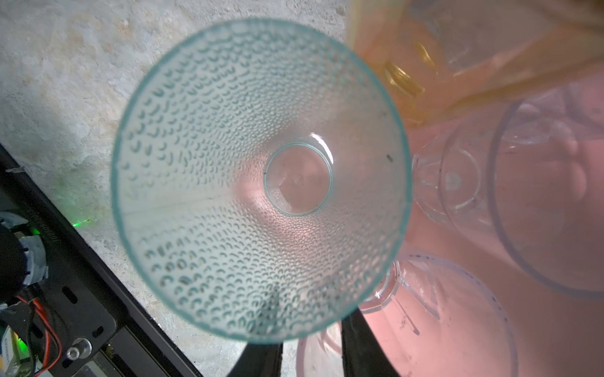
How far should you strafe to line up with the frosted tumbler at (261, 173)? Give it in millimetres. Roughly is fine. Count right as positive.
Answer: -36
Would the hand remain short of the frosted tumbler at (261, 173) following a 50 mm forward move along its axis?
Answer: Yes.
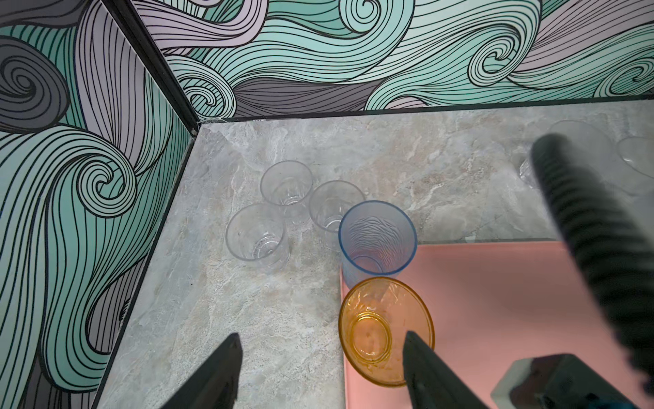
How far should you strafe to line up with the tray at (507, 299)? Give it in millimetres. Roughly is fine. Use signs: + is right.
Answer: 272
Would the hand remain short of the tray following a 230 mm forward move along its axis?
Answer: No.
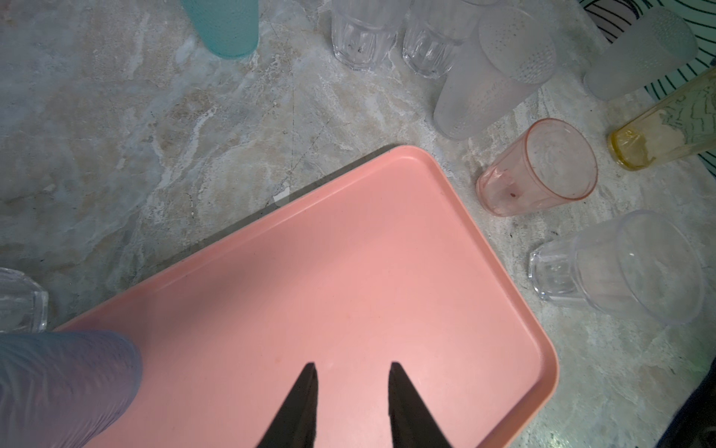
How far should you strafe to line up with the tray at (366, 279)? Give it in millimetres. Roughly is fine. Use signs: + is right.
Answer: 13
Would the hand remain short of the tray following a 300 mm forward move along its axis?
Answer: No.
